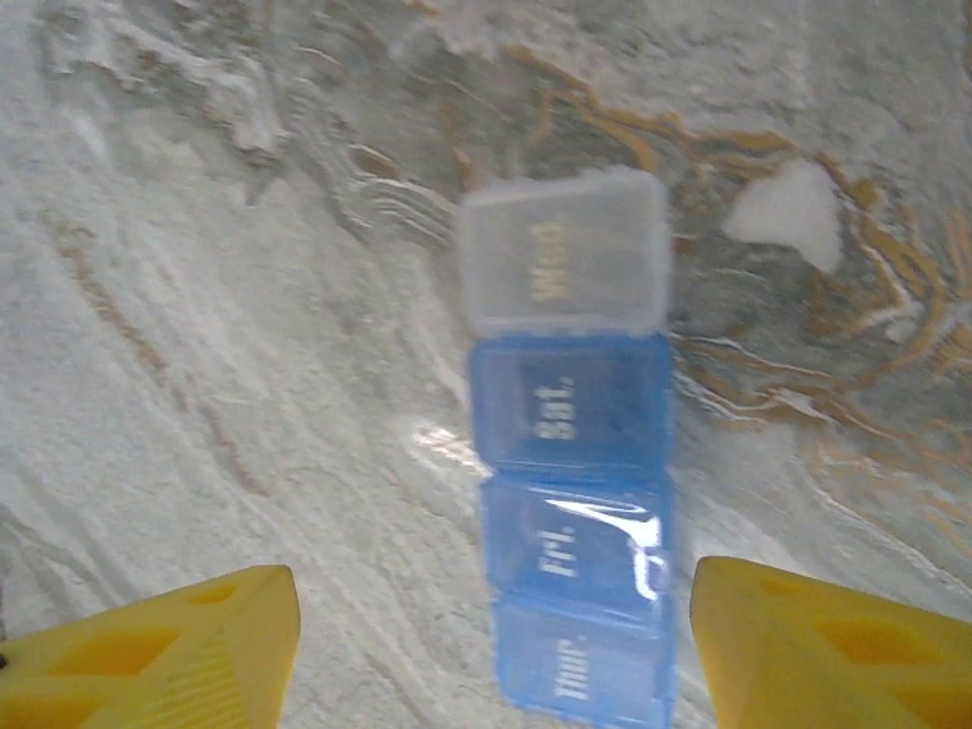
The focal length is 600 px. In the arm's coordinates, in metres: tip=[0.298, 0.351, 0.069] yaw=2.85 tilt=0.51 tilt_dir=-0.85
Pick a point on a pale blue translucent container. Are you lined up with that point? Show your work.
Pale blue translucent container: at (576, 523)
Spot straight below the gripper: (552, 520)
Offset right in the image ~ 0.005 m
Offset up in the image ~ 0.000 m
Image right, in the arm's axes = (cos(yaw), sin(yaw)) = (cos(2.85), sin(2.85)) = (-0.958, 0.287)
Image up, in the arm's axes = (-sin(yaw), cos(yaw)) = (-0.287, -0.958)
Move = offset right * image right + offset up * image up = 0.005 * (-0.958, 0.287) + 0.000 * (-0.287, -0.958) = (-0.005, 0.001) m
Goal = tip + move = (0.298, 0.351) + (-0.005, 0.001) = (0.293, 0.352) m
Length of the move = sqrt((-0.005)**2 + 0.001**2) = 0.005 m
Lined up (within 0.02 m)? 0.005 < 0.02, so yes
